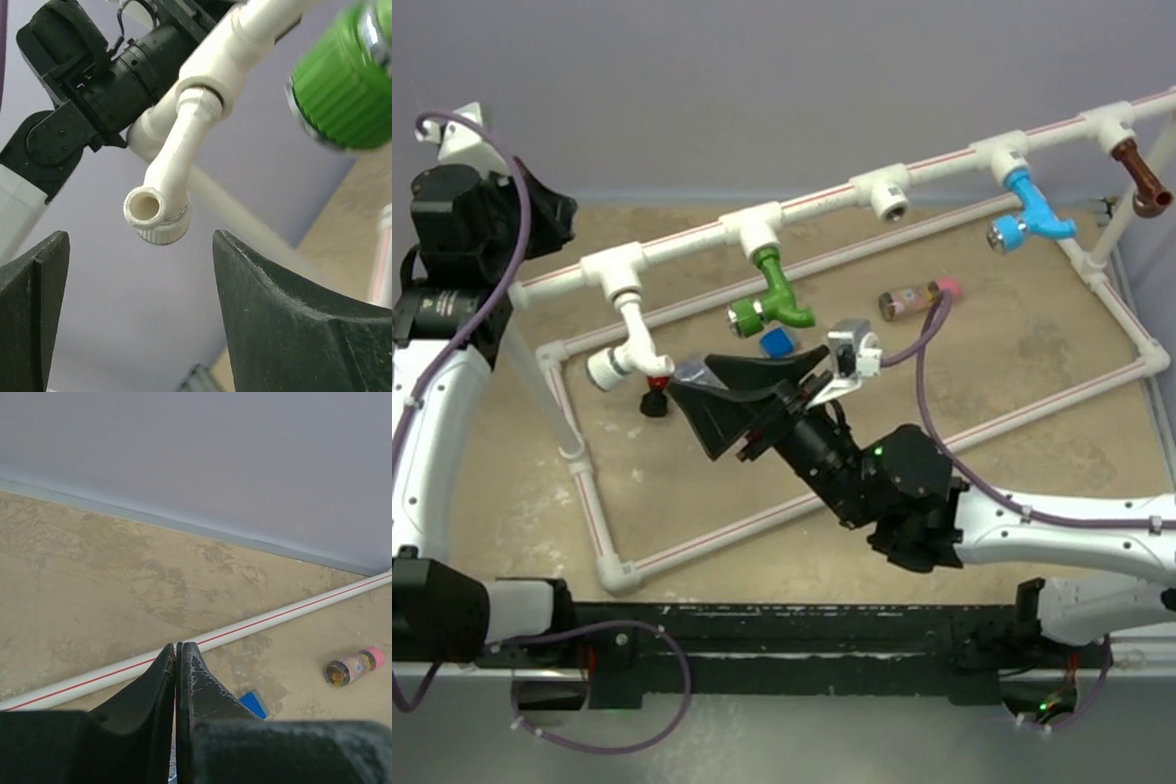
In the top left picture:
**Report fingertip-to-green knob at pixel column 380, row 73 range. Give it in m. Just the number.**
0.099

